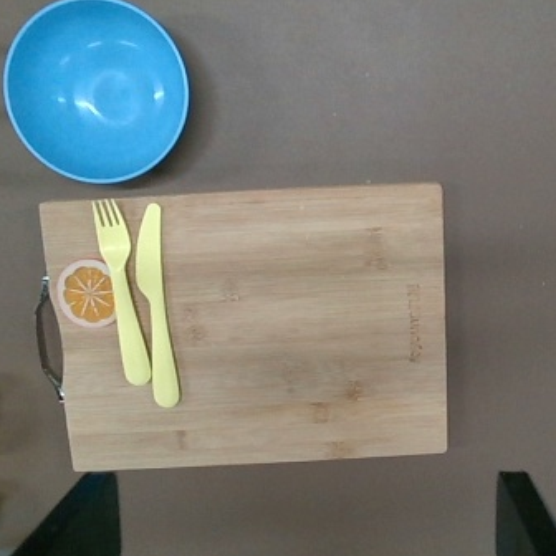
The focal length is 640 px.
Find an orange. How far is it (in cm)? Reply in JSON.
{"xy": [85, 287], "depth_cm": 52.7}
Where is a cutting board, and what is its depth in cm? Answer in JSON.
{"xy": [305, 293], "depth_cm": 53.6}
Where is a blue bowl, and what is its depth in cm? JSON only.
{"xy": [96, 88], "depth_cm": 50.2}
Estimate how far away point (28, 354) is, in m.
0.551
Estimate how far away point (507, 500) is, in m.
0.137
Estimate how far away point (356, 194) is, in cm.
52.5
